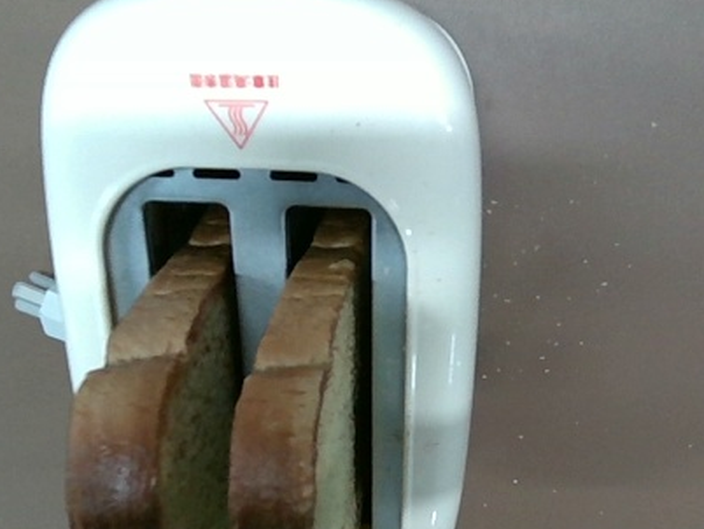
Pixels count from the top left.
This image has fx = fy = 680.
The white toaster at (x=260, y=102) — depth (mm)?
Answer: Looks like 187 mm.
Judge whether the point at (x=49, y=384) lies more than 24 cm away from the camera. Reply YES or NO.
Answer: YES
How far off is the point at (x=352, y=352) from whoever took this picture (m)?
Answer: Somewhere near 0.204 m.
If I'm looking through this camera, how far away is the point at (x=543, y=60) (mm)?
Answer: The camera is 328 mm from the point at (x=543, y=60).
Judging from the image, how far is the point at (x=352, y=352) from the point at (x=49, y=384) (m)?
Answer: Straight line: 0.276 m.
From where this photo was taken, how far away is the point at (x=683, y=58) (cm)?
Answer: Somewhere near 31.9 cm.
